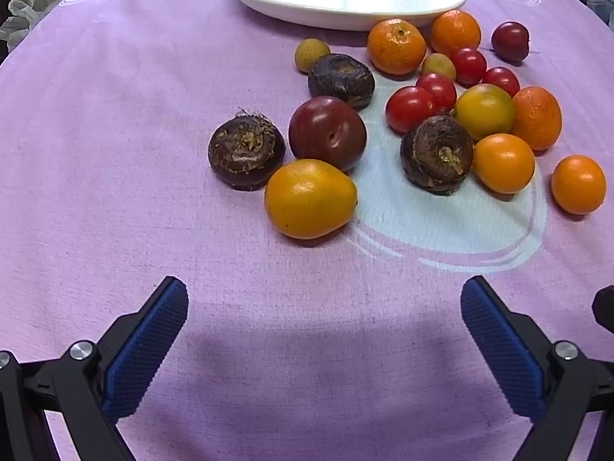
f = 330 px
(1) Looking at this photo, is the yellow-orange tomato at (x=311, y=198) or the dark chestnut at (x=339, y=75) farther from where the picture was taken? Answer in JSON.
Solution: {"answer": "dark chestnut"}
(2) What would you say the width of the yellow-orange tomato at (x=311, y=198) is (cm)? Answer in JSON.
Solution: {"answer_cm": 3.9}
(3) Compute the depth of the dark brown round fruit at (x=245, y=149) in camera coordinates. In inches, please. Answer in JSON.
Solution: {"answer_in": 6.6}
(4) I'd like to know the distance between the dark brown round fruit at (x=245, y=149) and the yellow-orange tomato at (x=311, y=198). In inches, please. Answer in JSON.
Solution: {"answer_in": 2.0}
